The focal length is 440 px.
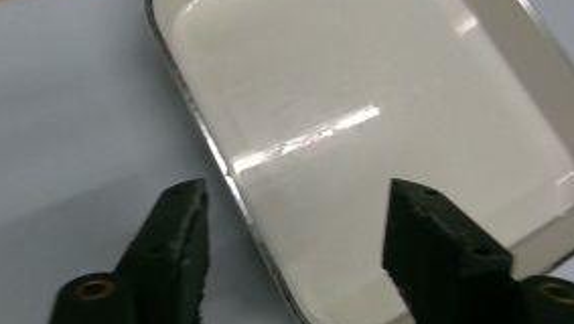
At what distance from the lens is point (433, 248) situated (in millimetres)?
80

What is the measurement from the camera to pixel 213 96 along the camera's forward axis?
0.522 ft

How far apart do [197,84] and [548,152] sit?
15.1 cm

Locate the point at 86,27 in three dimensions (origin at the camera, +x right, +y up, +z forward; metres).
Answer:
(-0.071, 0.048, 0.154)

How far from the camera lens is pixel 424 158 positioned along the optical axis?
17.6 centimetres

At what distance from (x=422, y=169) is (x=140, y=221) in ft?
0.350

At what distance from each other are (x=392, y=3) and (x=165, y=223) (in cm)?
16.1

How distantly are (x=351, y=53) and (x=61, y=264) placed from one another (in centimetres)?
13.3

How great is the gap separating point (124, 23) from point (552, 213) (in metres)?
0.183

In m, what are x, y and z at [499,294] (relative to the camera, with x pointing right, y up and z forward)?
(0.034, -0.021, 0.070)

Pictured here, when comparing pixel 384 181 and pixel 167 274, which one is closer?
pixel 167 274

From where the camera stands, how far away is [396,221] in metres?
0.096

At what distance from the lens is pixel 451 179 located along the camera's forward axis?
176 millimetres

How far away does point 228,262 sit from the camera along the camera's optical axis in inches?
5.47

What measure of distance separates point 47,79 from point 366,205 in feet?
0.386

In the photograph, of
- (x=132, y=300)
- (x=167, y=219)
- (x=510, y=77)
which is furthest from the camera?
(x=510, y=77)

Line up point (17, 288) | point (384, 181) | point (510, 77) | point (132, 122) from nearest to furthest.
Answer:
point (17, 288) < point (132, 122) < point (384, 181) < point (510, 77)

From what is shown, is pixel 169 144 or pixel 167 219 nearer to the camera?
pixel 167 219

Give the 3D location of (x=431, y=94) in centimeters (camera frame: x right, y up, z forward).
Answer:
(6.0, 2.8, 18.9)

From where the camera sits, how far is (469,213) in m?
0.172

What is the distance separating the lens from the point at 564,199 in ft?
0.617

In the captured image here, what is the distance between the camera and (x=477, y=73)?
0.200m

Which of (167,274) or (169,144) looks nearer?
(167,274)
